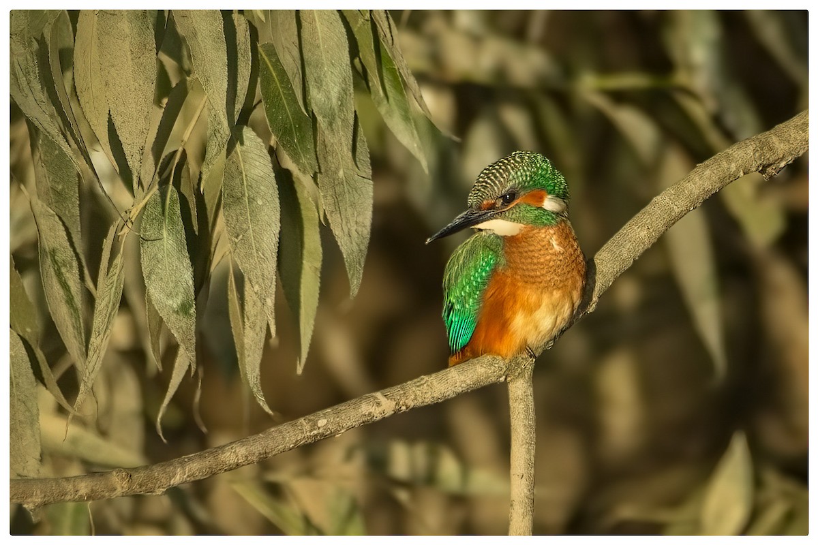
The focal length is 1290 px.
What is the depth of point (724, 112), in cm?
93.3
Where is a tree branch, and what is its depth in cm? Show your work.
Location: (450, 379)
Opposite edges: (27, 505), (806, 144)
Size in pixels = √((806 - 27)² + (505 - 144)²) = 859 px
Real size ≈ 43.5 cm
Depth = focal length × real size / size in pixels = 1290 × 43.5 / 859 = 65.3 cm
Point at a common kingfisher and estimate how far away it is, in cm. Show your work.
Location: (512, 262)
Opposite edges: (495, 353), (532, 152)
Size in pixels = √((532 - 495)² + (353 - 152)²) = 204 px
Real size ≈ 11.2 cm
Depth = focal length × real size / size in pixels = 1290 × 11.2 / 204 = 70.8 cm
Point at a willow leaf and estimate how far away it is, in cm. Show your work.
Location: (337, 138)
Opposite edges: (320, 11), (356, 290)
Size in pixels = √((356 - 320)² + (290 - 11)²) = 281 px
Real size ≈ 14.2 cm
Depth = focal length × real size / size in pixels = 1290 × 14.2 / 281 = 65.2 cm
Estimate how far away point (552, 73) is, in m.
0.946
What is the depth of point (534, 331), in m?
0.703
